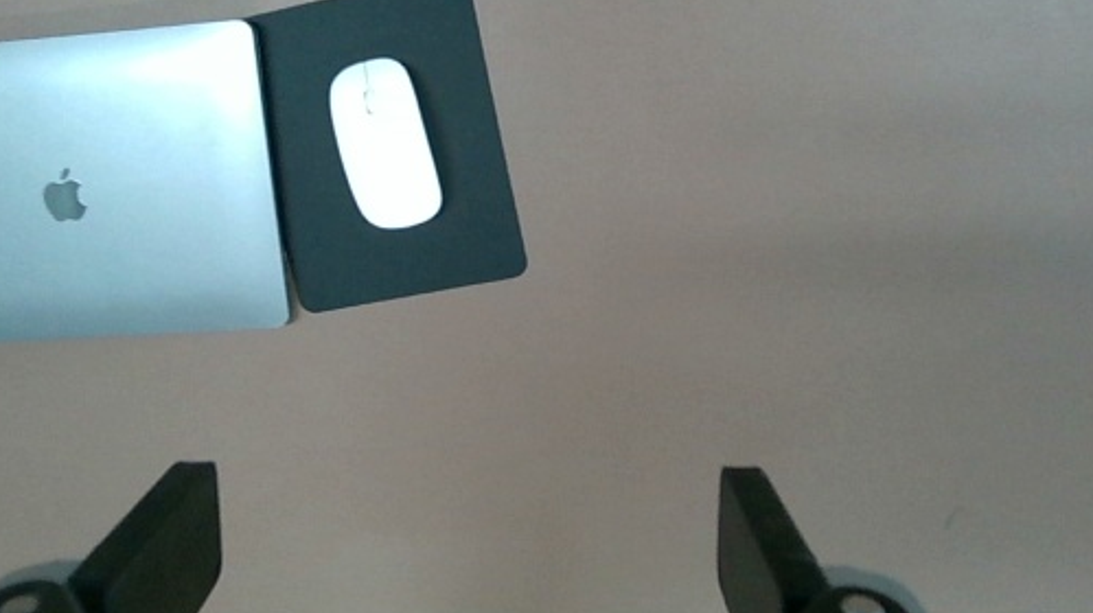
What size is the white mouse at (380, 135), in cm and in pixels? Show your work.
True span: about 11.2 cm
Endpoints: (361, 61), (405, 226)
Span in the image = sqrt((405 - 361)^2 + (226 - 61)^2) = 171 px
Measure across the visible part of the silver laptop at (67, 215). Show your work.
True span: about 21.0 cm
Endpoints: (51, 37), (79, 336)
Span in the image = sqrt((79 - 51)^2 + (336 - 37)^2) = 300 px
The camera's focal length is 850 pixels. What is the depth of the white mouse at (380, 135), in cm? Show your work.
Distance from the camera = focal length * true span / span in the image = 850 * 11.2 / 171 = 55.7 cm
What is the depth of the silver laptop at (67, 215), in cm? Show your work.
Distance from the camera = focal length * true span / span in the image = 850 * 21.0 / 300 = 59.5 cm
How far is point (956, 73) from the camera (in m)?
0.540
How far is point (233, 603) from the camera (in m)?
0.638
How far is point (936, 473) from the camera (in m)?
0.581
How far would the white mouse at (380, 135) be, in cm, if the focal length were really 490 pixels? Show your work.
Distance from the camera = focal length * true span / span in the image = 490 * 11.2 / 171 = 32.1 cm
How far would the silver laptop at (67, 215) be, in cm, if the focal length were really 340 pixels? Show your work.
Distance from the camera = focal length * true span / span in the image = 340 * 21.0 / 300 = 23.8 cm
